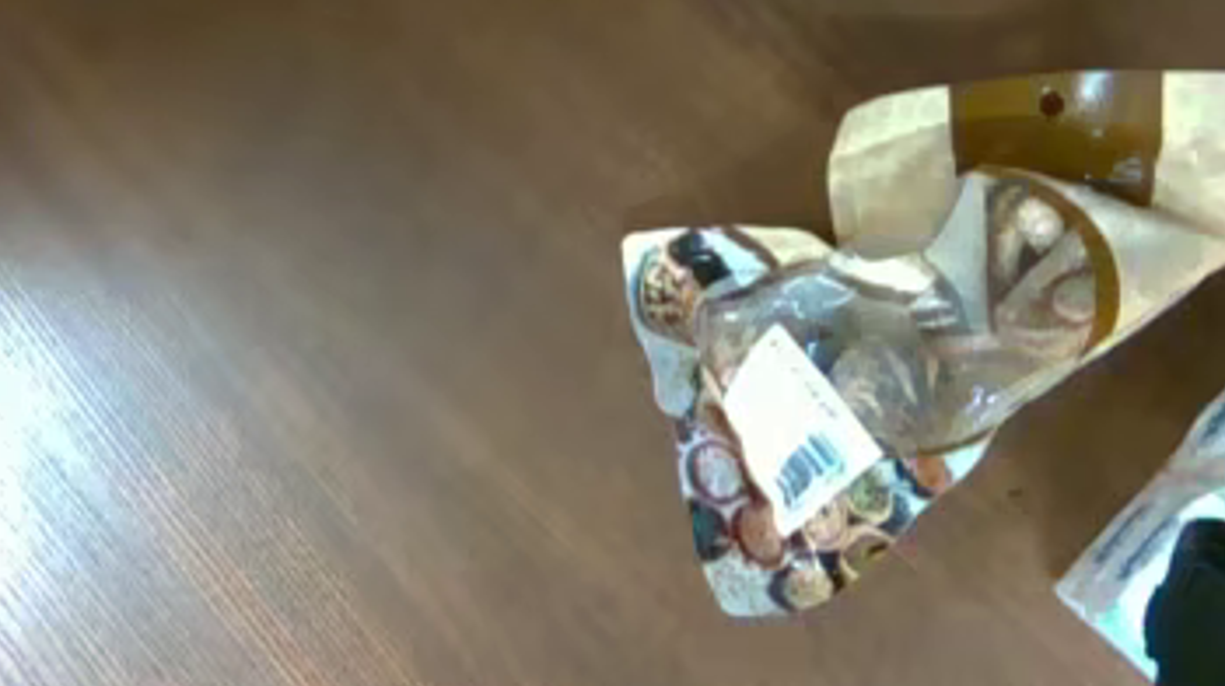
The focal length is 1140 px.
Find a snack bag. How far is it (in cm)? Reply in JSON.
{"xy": [1051, 194], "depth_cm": 35.0}
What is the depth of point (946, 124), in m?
0.378
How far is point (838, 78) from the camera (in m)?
0.414
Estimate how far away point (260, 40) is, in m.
0.451
